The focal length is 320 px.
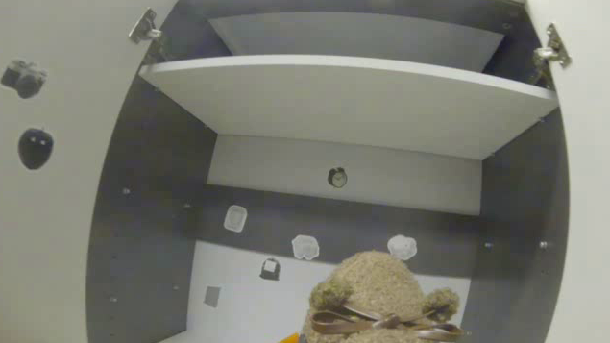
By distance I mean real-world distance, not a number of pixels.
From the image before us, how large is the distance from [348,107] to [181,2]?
31.8cm

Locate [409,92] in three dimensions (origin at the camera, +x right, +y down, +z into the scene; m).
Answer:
(0.124, -0.110, 0.343)

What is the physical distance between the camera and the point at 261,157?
0.573 metres

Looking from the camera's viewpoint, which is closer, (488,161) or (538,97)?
(538,97)

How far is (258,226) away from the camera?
1.761ft

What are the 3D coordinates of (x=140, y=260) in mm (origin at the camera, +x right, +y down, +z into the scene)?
(-240, 140, 382)

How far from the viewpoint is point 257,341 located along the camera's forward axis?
471 millimetres

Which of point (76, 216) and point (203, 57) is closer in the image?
point (76, 216)

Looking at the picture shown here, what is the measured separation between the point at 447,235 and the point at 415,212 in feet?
0.236

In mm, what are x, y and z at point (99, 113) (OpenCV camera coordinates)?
(-223, -79, 278)

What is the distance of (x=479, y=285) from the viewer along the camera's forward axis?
0.387 m

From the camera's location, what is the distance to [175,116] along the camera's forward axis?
0.452 meters

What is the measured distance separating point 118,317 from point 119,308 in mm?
15

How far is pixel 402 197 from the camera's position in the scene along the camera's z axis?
1.665ft

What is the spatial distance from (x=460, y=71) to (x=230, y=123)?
0.385 meters

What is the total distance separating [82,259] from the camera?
0.255 metres

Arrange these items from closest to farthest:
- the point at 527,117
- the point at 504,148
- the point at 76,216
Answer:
1. the point at 76,216
2. the point at 527,117
3. the point at 504,148

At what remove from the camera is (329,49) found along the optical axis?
0.533 m

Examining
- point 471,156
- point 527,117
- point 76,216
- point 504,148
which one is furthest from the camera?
point 471,156

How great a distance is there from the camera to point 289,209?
537 millimetres

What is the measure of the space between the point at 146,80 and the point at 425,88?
1.174ft

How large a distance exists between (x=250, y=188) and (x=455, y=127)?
0.371 meters

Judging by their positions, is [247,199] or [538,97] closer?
[538,97]
